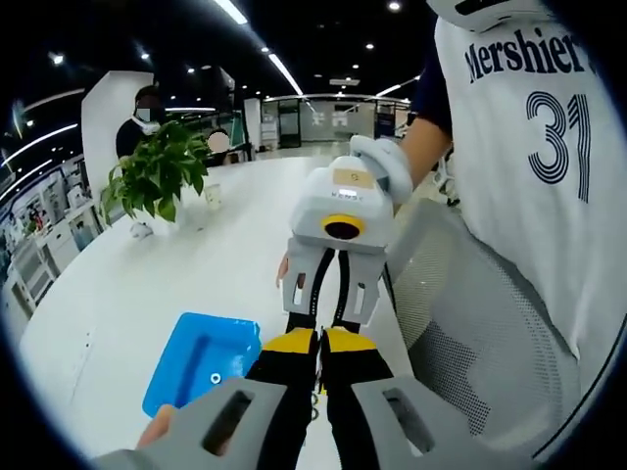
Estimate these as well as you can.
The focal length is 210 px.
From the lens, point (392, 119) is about 516.9 cm away.
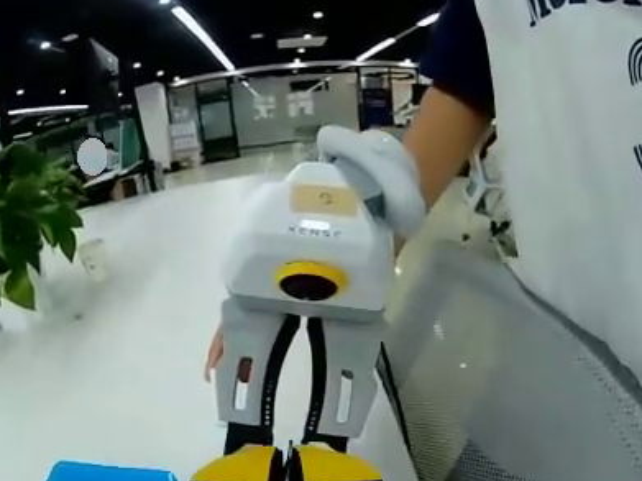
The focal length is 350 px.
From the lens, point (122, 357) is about 40.3 cm away.
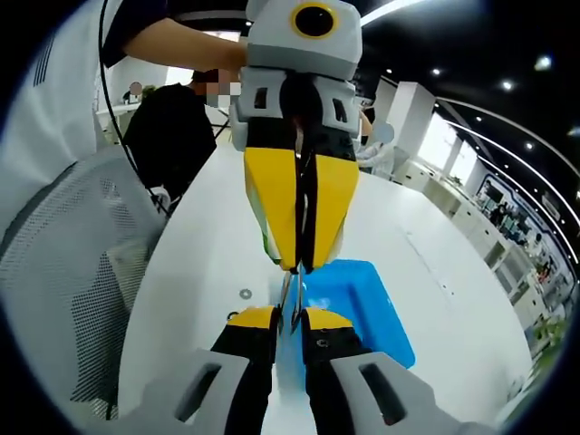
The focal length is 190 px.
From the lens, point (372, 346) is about 19.8 cm away.
